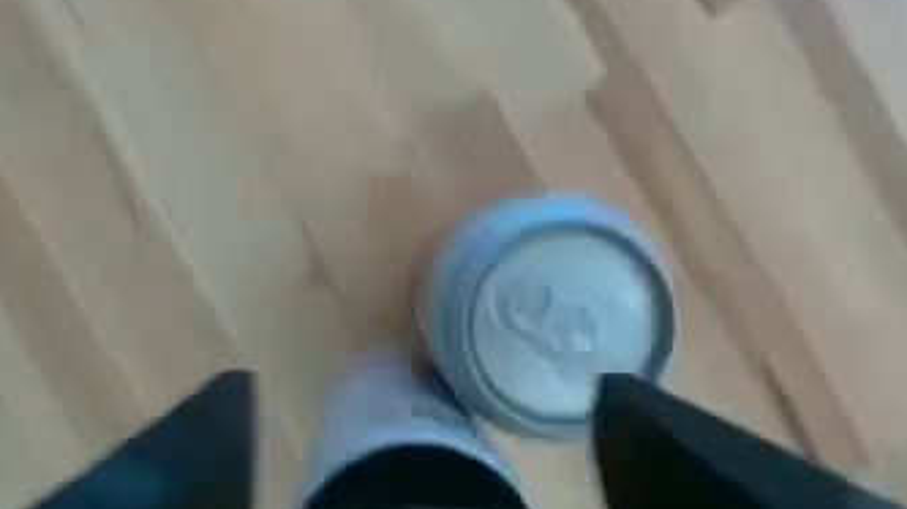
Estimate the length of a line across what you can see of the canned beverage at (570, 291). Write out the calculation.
Physical size ~ 6.2 cm
Edge pixels: (453, 386), (642, 234)
Apparent size = sqrt((642 - 453)**2 + (386 - 234)**2) = 243 px
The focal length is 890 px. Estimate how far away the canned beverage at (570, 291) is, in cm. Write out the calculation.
Distance = focal length * physical size / apparent size = 890 * 6.2 / 243 = 22.7 cm
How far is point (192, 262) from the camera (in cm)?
34.4
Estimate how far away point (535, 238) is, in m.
0.226
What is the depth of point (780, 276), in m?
0.345
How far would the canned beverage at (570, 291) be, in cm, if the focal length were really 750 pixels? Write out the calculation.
Distance = focal length * physical size / apparent size = 750 * 6.2 / 243 = 19.1 cm
